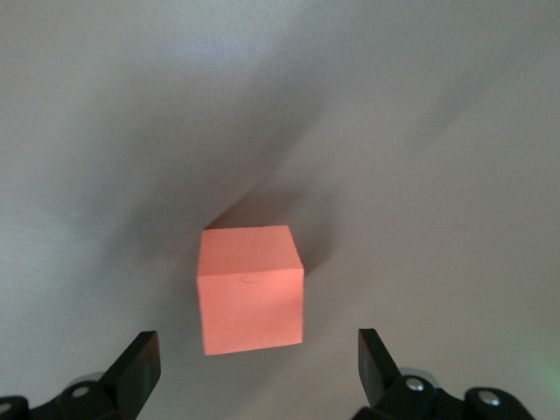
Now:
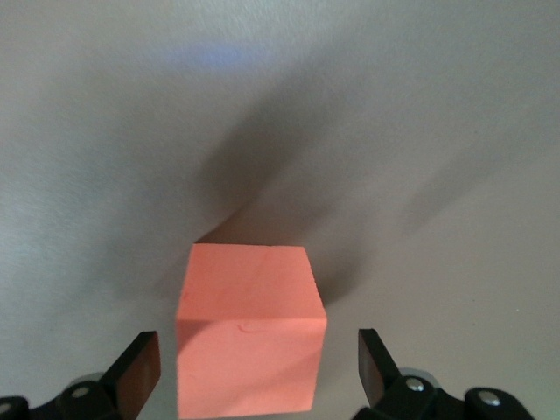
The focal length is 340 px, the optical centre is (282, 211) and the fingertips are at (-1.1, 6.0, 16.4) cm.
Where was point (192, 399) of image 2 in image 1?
[213, 337]
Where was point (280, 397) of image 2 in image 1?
[277, 333]
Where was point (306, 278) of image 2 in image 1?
[289, 244]
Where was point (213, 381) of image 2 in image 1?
[228, 323]
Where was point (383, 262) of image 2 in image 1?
[351, 232]
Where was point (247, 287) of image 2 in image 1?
[245, 253]
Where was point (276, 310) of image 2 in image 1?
[267, 265]
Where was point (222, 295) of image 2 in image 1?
[228, 261]
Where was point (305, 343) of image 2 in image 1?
[290, 287]
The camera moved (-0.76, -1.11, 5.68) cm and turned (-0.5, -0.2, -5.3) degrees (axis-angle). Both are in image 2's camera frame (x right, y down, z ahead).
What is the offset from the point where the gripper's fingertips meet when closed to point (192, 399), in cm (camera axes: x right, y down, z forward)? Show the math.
Same point in image 1: (213, 337)
Lens distortion: small
Corrected for the turn = (213, 337) rotated by (0.5, 0.2, 5.3) degrees = (203, 327)
Disparity in y = 327 - 399 = -72 px
Pixels from centre = 327 - 211 = 116 px
Depth = (focal length * move down - pixels from centre * move ahead) / disparity = (340 * (-1.11) - 116 * 5.68) / (-72) = (-377.4 - 658.88) / (-72) = -1036.28 / (-72) = 14.4 cm
Right of the camera: about -3.9 cm
Down from the camera: about 8.1 cm
Offset = (right, down, depth) - fingertips = (-3.9, 8.1, 14.4) - (-1.1, 6.0, 16.4) = (-2.8, 2.1, -2.0) cm
Between the fingers? no
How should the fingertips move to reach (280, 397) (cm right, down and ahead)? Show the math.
Same point in image 1: (277, 333)
Lens distortion: small
Corrected for the turn = (277, 333) rotated by (0.5, 0.2, 5.3) degrees = (267, 329)
Disparity in y = 329 - 397 = -68 px
Pixels from centre = 329 - 211 = 118 px
Depth = (focal length * move down - pixels from centre * move ahead) / disparity = (340 * (-1.11) - 118 * 5.68) / (-68) = (-377.4 - 670.24) / (-68) = -1047.64 / (-68) = 15.4 cm
Right of the camera = (x - centre x) * depth / focal length = (280 - 282) * 15.4 / 340 = -0.1 cm
Down from the camera = (y - centre y) * depth / focal length = (397 - 211) * 15.4 / 340 = 8.4 cm
Offset = (right, down, depth) - fingertips = (-0.1, 8.4, 15.4) - (-1.1, 6.0, 16.4) = (1.0, 2.4, -1.0) cm
Between the fingers? no
